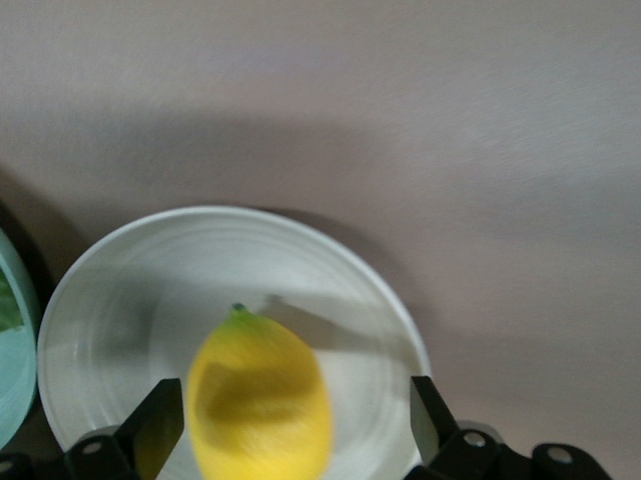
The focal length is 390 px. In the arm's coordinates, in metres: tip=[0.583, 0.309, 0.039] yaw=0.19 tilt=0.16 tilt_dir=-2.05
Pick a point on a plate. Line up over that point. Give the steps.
Plate: pixel (130, 315)
Going straight down, the gripper lands at: (297, 382)
Error right in the picture ≈ -0.090 m
Error up in the picture ≈ 0.014 m
Picture right, in the arm's axes = (cos(yaw), sin(yaw)) = (cos(0.19), sin(0.19)) = (0.982, 0.189)
Picture up, in the arm's axes = (-sin(yaw), cos(yaw)) = (-0.189, 0.982)
Move = error right × picture right + error up × picture up = -0.090 × (0.982, 0.189) + 0.014 × (-0.189, 0.982) = (-0.091, -0.003) m
New position = tip + move = (0.583, 0.309) + (-0.091, -0.003) = (0.492, 0.306) m
Length of the move = √((-0.091)² + (-0.003)²) = 0.091 m
Lined up before the move (within 0.02 m)? 0.091 ≥ 0.02, so no
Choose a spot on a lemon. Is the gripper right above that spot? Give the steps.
Lemon: pixel (258, 415)
Going straight down, the gripper lands at: (297, 382)
Error right in the picture ≈ -0.013 m
Error up in the picture ≈ -0.005 m
Picture right, in the arm's axes = (cos(yaw), sin(yaw)) = (cos(0.19), sin(0.19)) = (0.982, 0.189)
Picture up, in the arm's axes = (-sin(yaw), cos(yaw)) = (-0.189, 0.982)
Move = error right × picture right + error up × picture up = -0.013 × (0.982, 0.189) + (-0.005) × (-0.189, 0.982) = (-0.012, -0.007) m
New position = tip + move = (0.583, 0.309) + (-0.012, -0.007) = (0.571, 0.302) m
Length of the move = √((-0.012)² + (-0.007)²) = 0.014 m
Lined up (within 0.02 m)? 0.014 < 0.02, so yes
